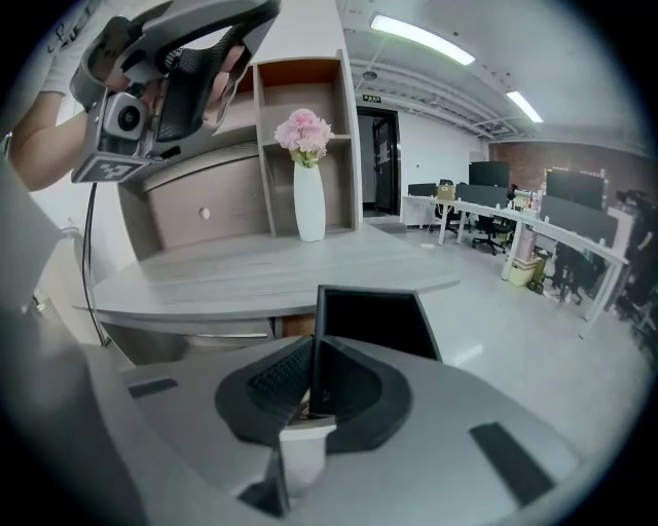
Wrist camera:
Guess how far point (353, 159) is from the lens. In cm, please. 39.1 cm
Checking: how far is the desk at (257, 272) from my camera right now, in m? 0.248 m
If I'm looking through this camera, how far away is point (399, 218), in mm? 3238 mm
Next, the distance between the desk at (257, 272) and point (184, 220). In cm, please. 56.8 cm
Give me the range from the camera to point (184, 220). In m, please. 0.512 m
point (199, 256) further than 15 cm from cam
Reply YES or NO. YES
